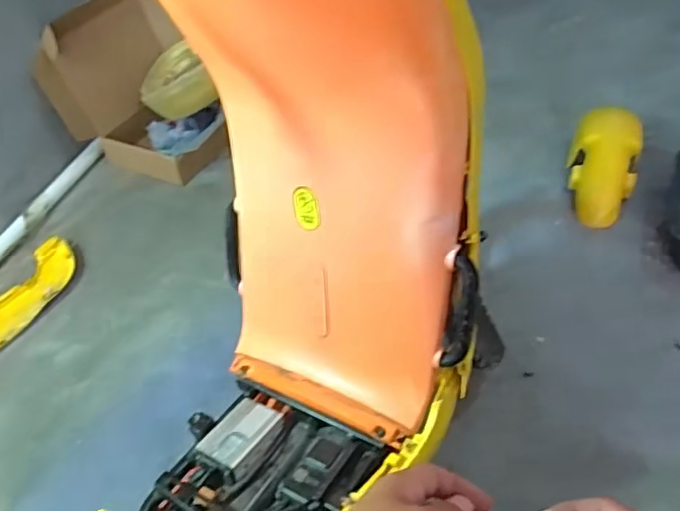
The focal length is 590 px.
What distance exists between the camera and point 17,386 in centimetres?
103.7

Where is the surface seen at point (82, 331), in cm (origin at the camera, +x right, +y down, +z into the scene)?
(-50.5, 15.0, 112.7)

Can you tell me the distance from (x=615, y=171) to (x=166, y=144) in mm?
1039

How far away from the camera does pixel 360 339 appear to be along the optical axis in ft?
2.27

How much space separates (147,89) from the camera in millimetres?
1453

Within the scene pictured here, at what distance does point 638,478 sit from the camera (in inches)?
33.69

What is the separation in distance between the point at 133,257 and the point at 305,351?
689 millimetres

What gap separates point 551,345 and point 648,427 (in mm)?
209

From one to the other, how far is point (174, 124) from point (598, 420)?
1154 millimetres

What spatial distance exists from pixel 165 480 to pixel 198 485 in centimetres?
4.1

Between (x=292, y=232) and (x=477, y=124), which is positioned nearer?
(x=477, y=124)

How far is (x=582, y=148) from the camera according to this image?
1359mm

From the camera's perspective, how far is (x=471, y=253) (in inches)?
24.96

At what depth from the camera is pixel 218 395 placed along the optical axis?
1.03m

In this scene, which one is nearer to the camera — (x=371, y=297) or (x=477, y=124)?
(x=477, y=124)

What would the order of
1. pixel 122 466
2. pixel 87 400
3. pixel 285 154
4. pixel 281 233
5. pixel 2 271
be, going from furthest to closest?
pixel 2 271 → pixel 87 400 → pixel 122 466 → pixel 281 233 → pixel 285 154

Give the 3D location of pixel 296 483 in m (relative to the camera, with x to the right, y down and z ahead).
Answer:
(-0.050, 0.259, 0.663)

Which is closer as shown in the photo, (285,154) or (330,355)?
(285,154)

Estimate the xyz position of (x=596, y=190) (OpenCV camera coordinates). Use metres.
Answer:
(0.551, -0.140, 1.297)

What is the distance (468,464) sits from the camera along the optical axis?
0.87 m

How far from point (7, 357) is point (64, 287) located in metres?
0.17

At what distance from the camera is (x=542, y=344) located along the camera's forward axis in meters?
1.09

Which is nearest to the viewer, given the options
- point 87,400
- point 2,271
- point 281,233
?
point 281,233
